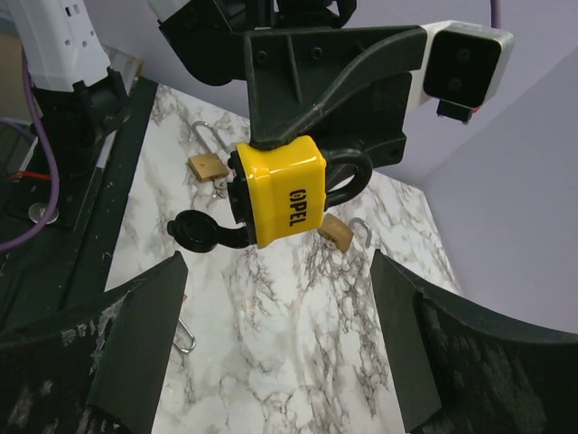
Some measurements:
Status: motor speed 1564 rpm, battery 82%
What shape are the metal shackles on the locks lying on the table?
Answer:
U-shaped
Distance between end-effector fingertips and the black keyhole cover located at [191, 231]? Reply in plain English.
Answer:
Roughly 4.2cm.
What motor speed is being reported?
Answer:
The reported motor speed is 1564 rpm.
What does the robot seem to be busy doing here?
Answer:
handling padlocks
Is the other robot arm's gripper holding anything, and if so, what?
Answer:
a yellow and black padlock
